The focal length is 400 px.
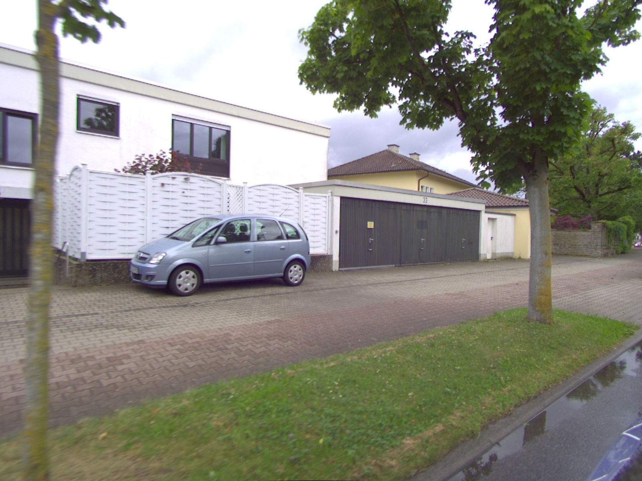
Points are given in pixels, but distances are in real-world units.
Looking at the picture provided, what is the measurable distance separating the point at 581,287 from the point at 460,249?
687 centimetres

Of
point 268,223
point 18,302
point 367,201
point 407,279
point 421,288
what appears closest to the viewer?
point 18,302

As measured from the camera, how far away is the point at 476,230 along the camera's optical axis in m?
18.6

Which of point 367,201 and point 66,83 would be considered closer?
point 66,83

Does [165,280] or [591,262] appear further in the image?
[591,262]

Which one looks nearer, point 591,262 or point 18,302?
point 18,302

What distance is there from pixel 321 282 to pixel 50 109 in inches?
321

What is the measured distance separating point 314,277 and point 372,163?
85.3ft

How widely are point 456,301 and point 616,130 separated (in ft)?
95.5

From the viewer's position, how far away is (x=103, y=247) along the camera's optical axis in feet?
27.7

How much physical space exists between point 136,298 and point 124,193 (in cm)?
268

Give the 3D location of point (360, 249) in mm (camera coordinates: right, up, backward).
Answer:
(1334, -296, -13461)

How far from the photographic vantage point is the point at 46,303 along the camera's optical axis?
6.48m

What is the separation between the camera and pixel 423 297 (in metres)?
8.40

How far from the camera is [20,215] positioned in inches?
484

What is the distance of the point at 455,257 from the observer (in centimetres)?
1748

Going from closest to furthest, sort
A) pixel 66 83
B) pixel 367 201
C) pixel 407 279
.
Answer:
pixel 66 83, pixel 407 279, pixel 367 201

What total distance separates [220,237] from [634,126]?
34601 millimetres

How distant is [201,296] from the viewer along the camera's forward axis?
24.8 feet

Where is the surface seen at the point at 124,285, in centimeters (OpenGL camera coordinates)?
(-407, -90, -819)

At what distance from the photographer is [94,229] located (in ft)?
27.2

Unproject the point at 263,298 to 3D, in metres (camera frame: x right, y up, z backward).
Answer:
(-1.08, -1.05, -7.54)

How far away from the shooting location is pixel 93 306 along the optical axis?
249 inches
